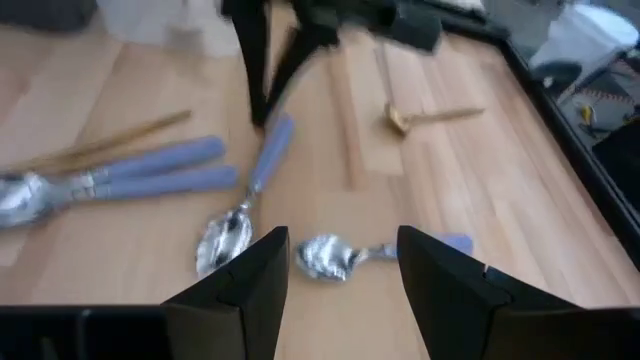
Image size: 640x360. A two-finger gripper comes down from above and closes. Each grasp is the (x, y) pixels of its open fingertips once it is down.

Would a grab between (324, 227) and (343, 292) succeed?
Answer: Yes

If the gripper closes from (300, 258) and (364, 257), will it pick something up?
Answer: No

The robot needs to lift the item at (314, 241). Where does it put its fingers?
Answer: [[319, 224], [344, 296]]

